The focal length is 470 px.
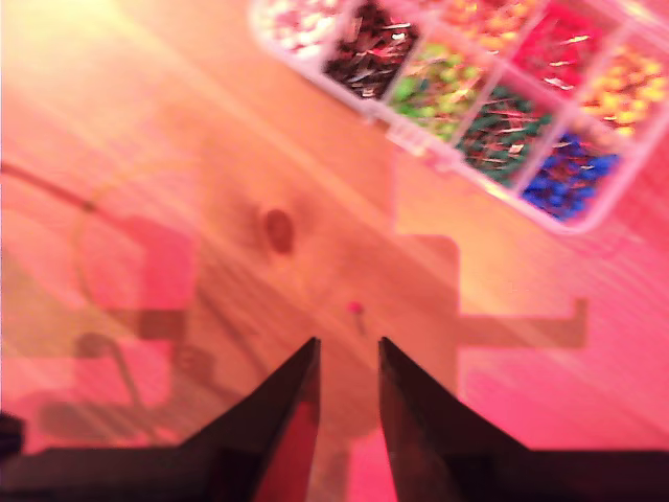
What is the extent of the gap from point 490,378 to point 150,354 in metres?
0.126

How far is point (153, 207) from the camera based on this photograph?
0.570 feet

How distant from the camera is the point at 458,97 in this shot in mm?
153

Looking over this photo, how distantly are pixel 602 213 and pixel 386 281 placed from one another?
0.072 m

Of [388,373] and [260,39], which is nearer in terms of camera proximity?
[388,373]

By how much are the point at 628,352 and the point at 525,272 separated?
46mm

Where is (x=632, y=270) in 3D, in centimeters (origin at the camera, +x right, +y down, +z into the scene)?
(10.0, 0.6, 16.3)

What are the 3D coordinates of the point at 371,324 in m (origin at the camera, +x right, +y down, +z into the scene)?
(0.011, 0.026, 0.172)

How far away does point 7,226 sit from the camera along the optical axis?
179 mm

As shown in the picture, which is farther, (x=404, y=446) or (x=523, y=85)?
(x=523, y=85)

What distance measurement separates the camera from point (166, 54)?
16.8cm

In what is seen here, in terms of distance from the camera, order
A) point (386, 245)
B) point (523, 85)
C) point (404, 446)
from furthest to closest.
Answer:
point (386, 245) → point (523, 85) → point (404, 446)

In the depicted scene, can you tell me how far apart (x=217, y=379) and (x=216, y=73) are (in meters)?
0.111

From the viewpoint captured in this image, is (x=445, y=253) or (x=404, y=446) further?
(x=445, y=253)

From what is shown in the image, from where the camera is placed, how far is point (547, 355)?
168 mm

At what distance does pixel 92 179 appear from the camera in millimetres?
175

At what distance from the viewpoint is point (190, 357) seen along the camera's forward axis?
0.584 feet

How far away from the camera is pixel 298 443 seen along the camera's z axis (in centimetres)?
9.9

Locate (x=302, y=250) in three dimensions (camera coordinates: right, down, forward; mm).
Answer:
(-14, -1, 171)

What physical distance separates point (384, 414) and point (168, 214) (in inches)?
4.20

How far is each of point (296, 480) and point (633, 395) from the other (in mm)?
132

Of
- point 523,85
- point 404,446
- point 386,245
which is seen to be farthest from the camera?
point 386,245

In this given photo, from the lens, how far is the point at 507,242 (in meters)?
0.165
